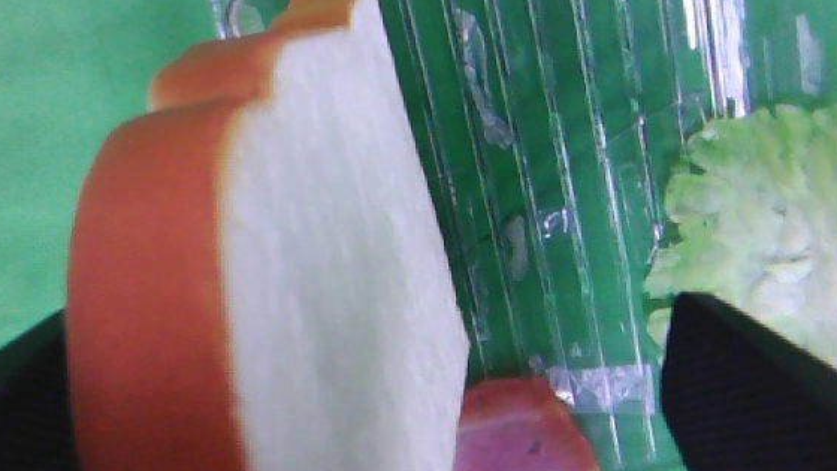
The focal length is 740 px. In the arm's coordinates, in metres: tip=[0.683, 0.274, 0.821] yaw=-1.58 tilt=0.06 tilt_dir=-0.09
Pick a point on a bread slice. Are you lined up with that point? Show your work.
Bread slice: pixel (269, 344)
Where the gripper would land: (387, 328)
Offset right in the image ~ -0.014 m
Offset up in the image ~ 0.023 m (measured in the arm's xy plane; from this camera angle, the point appears below the landing spot)
Image right, in the arm's axes = (cos(yaw), sin(yaw)) = (cos(-1.58), sin(-1.58)) = (-0.009, -1.000)
Image up, in the arm's axes = (-sin(yaw), cos(yaw)) = (1.000, -0.009)
Move = offset right * image right + offset up * image up = -0.014 * (-0.009, -1.000) + 0.023 * (1.000, -0.009) = (0.023, 0.014) m
New position = tip + move = (0.683, 0.274) + (0.023, 0.014) = (0.706, 0.288) m
Length of the move = sqrt(0.023**2 + 0.014**2) = 0.027 m
Lined up (within 0.02 m)? 0.027 >= 0.02, so no
